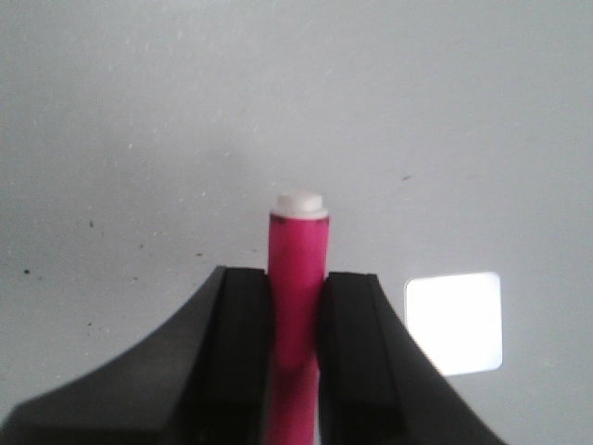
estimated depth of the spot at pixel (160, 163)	0.15 meters.
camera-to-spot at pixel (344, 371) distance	0.08 meters.
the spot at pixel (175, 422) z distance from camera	0.06 meters.
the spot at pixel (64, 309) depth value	0.15 meters.
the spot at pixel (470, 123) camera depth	0.16 meters.
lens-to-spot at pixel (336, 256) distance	0.16 meters.
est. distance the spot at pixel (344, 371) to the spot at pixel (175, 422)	0.03 meters.
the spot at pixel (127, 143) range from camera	0.15 meters.
